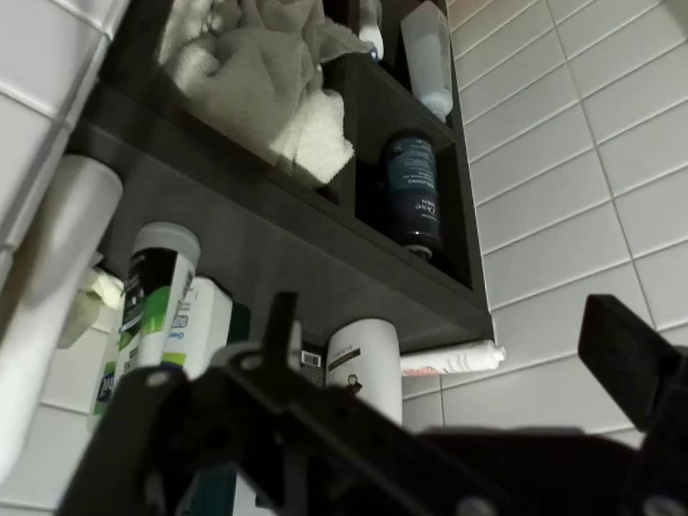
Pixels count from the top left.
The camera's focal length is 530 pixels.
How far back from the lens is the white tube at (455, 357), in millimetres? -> 541 mm.
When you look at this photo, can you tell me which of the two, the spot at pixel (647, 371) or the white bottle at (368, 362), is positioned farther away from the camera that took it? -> The white bottle at (368, 362).
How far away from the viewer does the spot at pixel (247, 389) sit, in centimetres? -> 10.6 cm.
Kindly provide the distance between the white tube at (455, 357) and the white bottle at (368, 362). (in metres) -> 0.108 m.
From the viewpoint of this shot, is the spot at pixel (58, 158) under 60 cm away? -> Yep.
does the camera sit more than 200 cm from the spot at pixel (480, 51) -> Nope.
